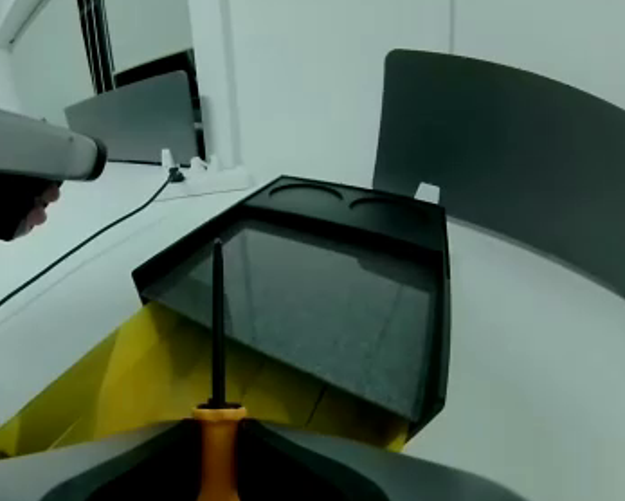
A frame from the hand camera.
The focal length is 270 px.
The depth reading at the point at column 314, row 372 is 140 mm.
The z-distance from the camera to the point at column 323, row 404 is 178 mm.
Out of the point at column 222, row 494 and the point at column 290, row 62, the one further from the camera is the point at column 290, row 62.
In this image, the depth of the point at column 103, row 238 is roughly 348 mm.
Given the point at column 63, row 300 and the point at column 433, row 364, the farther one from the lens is the point at column 63, row 300.
